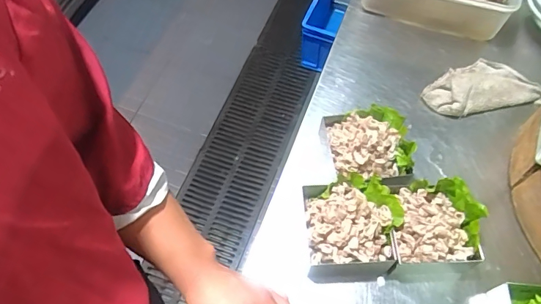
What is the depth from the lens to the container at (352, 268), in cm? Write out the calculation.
Edge pixels: (326, 185), (326, 283)
Real size across the view ≈ 14.1 cm
Size in the image = 283 − 185 = 98 px
Focal length ≈ 430 px
Depth = focal length × real size / size in the image = 430 × 14.1 / 98 = 61.9 cm
